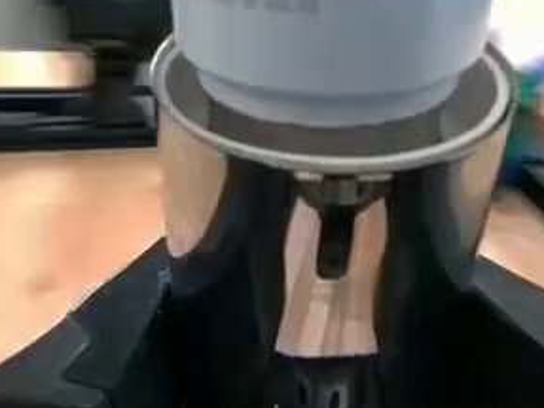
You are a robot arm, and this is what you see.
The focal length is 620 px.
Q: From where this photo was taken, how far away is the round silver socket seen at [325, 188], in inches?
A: 2.5
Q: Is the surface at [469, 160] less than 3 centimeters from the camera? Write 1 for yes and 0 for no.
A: 0
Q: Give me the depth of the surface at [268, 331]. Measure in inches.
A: 2.9
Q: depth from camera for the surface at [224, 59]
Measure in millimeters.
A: 62
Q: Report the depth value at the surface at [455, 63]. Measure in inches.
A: 2.5
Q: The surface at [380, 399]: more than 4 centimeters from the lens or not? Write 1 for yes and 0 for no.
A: 1
